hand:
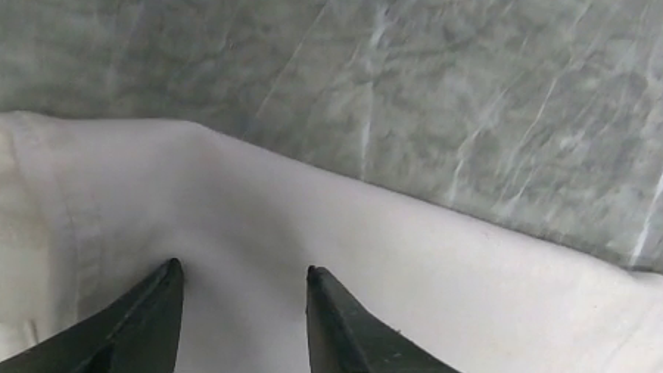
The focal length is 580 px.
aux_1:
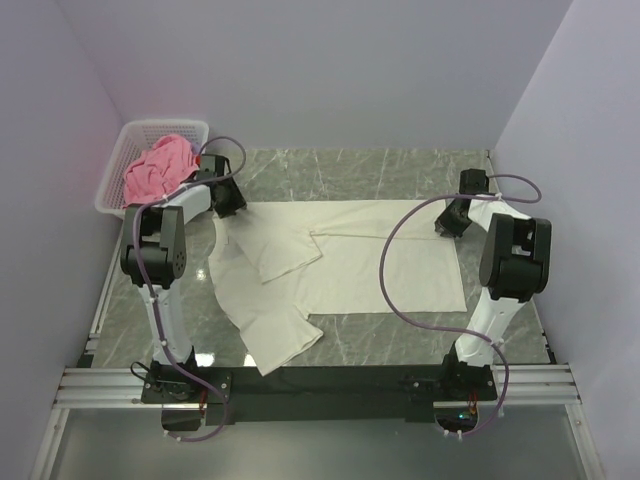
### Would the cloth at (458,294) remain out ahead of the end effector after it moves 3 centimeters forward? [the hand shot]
Nope.

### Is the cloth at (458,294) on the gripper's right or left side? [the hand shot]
For the cloth at (458,294), it's right.

